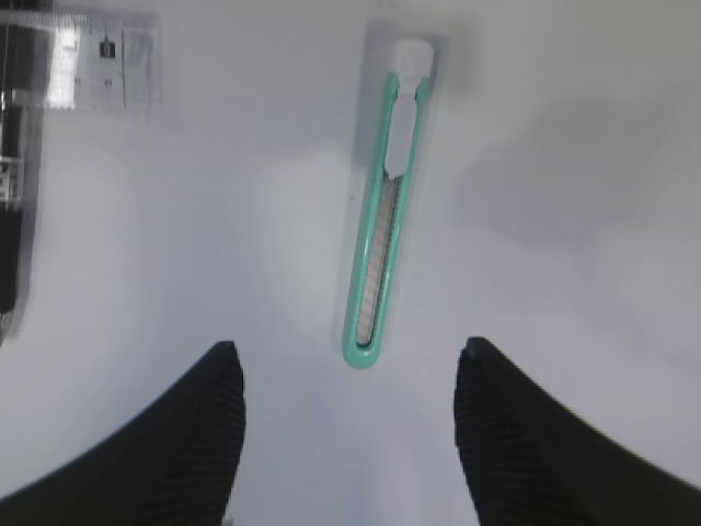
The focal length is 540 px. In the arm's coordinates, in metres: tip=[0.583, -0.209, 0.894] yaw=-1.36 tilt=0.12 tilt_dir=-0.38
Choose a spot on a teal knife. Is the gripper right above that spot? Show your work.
Teal knife: at (378, 230)
Where the gripper would land: (325, 226)
Offset right in the image ≈ 0.021 m
Offset up in the image ≈ -0.001 m
Image right, in the arm's axes = (cos(yaw), sin(yaw)) = (cos(-1.36), sin(-1.36)) = (0.209, -0.978)
Image up, in the arm's axes = (-sin(yaw), cos(yaw)) = (0.978, 0.209)
Move = offset right × image right + offset up × image up = 0.021 × (0.209, -0.978) + (-0.001) × (0.978, 0.209) = (0.003, -0.021) m
Target = tip + move = (0.583, -0.209) + (0.003, -0.021) = (0.586, -0.230) m
Length of the move = √(0.003² + (-0.021)²) = 0.021 m
Lined up (within 0.02 m)? 0.021 ≥ 0.02, so no
